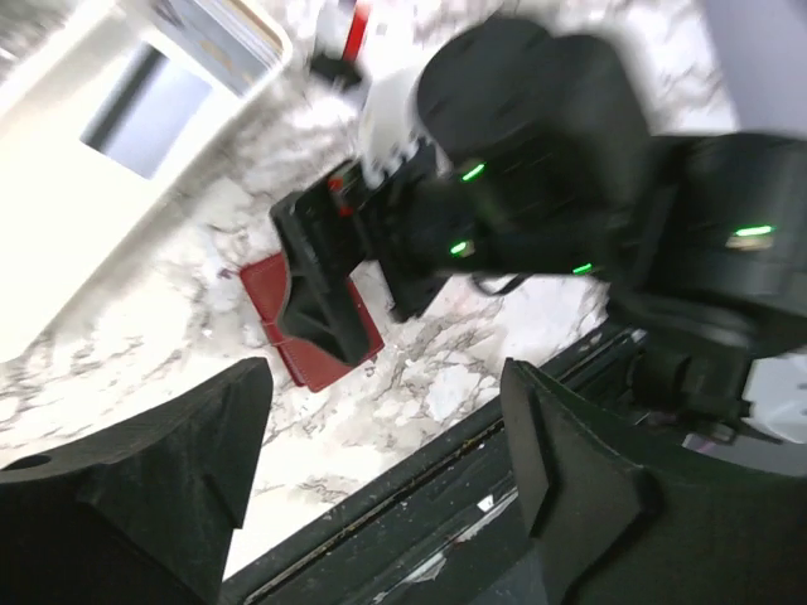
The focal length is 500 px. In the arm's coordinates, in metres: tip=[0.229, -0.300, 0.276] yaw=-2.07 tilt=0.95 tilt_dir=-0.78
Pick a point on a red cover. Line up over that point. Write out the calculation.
Red cover: pixel (315, 371)
Spot straight below the gripper: (278, 340)
Offset right in the image ≈ 0.026 m
Offset up in the image ≈ -0.023 m
Image right, in the arm's axes = (cos(yaw), sin(yaw)) = (cos(-2.07), sin(-2.07)) = (-0.479, -0.878)
Image up, in the arm's axes = (-sin(yaw), cos(yaw)) = (0.878, -0.479)
Move = offset right × image right + offset up × image up = 0.026 × (-0.479, -0.878) + (-0.023) × (0.878, -0.479) = (-0.033, -0.012) m
Target = tip + move = (0.229, -0.300) + (-0.033, -0.012) = (0.196, -0.312) m
Length of the move = √((-0.033)² + (-0.012)²) = 0.035 m
Lined up before moving (within 0.02 m)? 0.035 ≥ 0.02, so no
